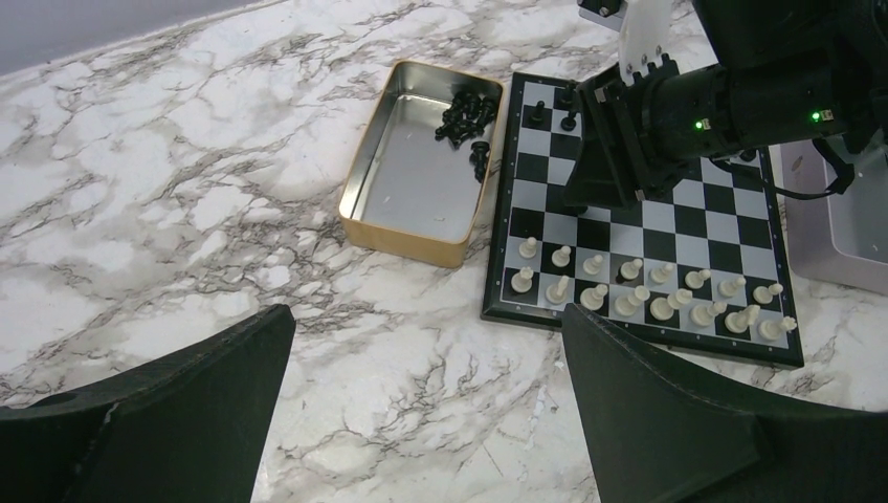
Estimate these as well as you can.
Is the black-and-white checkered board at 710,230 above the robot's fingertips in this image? Yes.
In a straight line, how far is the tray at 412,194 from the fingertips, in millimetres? The tray at 412,194 is 313 millimetres away.
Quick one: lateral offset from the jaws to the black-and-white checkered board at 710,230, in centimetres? That's 26.2 centimetres right.
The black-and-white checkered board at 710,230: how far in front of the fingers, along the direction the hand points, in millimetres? 216 millimetres from the fingertips.
